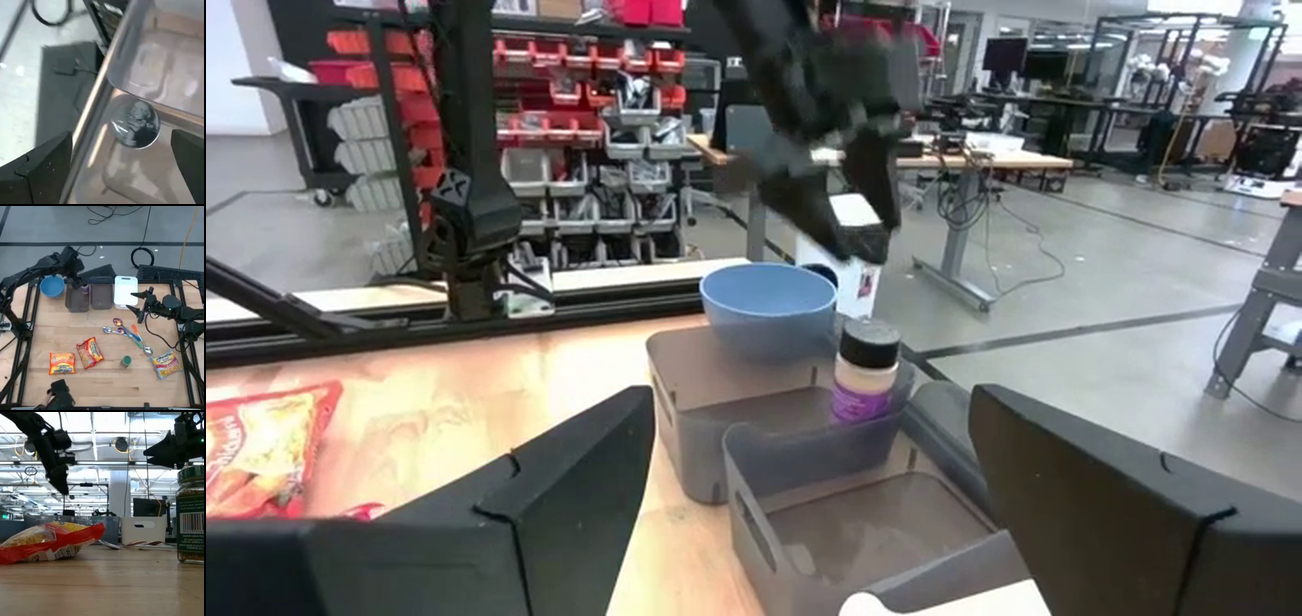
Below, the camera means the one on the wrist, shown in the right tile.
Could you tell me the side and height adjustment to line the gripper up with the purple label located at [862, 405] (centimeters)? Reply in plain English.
Slide 6.8 cm right and 16.0 cm down.
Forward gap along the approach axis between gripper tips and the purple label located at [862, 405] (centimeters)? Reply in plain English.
About 27.5 cm along the axis.
